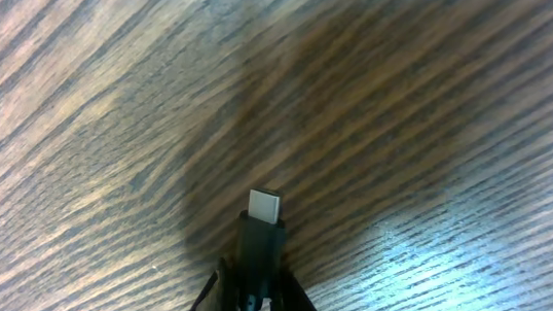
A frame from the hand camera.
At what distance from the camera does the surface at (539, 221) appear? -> 3.0 in
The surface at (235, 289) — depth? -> 3.5 in
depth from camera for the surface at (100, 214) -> 3.8 in
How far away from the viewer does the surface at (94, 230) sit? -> 3.9 in
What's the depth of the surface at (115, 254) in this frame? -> 4.0 in
